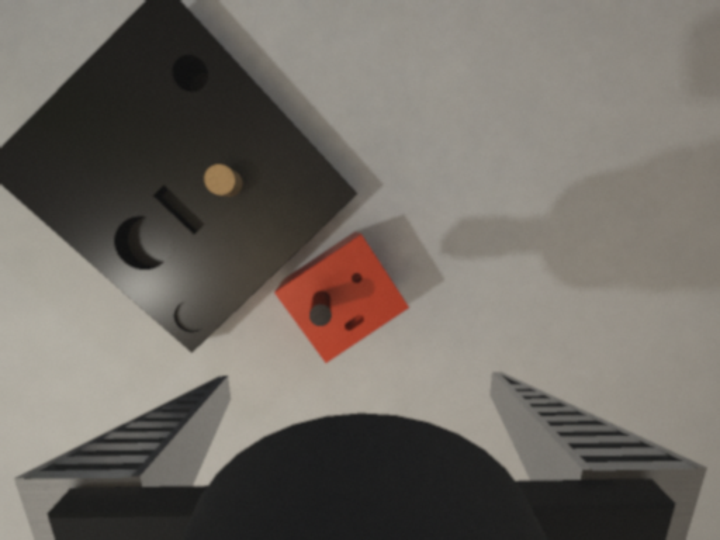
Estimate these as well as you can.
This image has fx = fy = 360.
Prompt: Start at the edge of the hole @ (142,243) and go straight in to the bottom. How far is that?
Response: ~1.5 centimeters.

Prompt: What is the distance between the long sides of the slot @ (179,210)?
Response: ~0.9 centimeters.

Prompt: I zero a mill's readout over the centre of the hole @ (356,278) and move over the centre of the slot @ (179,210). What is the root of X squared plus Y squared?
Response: ~11.0 centimeters.

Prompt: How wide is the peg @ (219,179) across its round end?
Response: ~1.6 centimeters.

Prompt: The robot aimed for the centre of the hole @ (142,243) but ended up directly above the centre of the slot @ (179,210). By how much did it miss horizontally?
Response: ~2.9 centimeters.

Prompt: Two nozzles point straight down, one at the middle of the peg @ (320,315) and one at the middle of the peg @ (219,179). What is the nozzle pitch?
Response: ~8.6 centimeters.

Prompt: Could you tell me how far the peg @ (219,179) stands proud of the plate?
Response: ~1.7 centimeters.

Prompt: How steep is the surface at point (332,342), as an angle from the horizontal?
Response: ~0 degrees.

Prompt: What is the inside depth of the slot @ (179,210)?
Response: ~1.2 centimeters.

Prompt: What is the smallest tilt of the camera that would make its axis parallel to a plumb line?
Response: ~10 degrees.

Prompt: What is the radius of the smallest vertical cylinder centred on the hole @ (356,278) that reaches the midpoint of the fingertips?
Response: ~1.8 centimeters.

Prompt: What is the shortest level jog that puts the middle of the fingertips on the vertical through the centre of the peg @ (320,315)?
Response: ~1.4 centimeters.

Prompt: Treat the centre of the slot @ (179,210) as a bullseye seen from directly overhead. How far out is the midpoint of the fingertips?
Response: ~11.0 centimeters.

